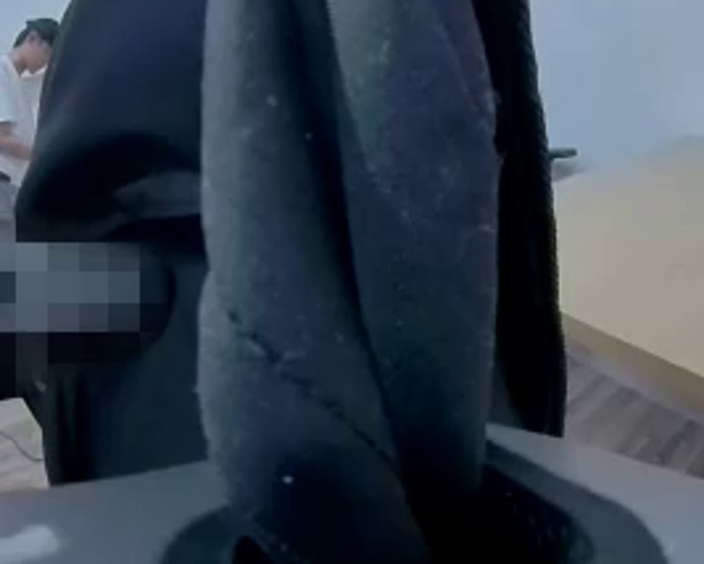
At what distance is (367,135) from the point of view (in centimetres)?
6.2

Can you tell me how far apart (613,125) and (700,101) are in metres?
0.304

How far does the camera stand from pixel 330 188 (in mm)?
67

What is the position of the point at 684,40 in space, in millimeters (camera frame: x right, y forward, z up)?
(892, 729, 643)

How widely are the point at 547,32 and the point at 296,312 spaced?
1.537 meters

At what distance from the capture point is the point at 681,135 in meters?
0.856

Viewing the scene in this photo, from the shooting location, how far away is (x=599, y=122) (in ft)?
3.578

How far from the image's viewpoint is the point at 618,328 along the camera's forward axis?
32.3cm

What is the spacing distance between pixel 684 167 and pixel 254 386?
91.2 centimetres

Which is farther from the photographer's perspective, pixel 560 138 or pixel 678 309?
pixel 560 138

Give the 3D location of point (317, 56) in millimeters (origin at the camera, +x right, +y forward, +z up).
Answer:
(-7, 63, 39)

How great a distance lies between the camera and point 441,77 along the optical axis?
5.7 cm

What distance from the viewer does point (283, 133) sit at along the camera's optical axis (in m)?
0.063

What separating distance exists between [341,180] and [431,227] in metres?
0.018

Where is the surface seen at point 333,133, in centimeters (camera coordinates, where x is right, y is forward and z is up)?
(-0.4, 6.6, 2.5)

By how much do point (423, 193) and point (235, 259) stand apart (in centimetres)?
3.3

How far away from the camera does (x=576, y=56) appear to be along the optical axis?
1.063 m

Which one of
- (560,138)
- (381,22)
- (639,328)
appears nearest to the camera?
(381,22)

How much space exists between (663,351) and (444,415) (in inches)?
12.99

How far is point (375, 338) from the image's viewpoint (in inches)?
2.80

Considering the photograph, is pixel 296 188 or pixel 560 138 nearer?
pixel 296 188

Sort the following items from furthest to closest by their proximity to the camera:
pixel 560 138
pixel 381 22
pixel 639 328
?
pixel 560 138
pixel 639 328
pixel 381 22

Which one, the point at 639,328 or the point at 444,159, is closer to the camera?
the point at 444,159
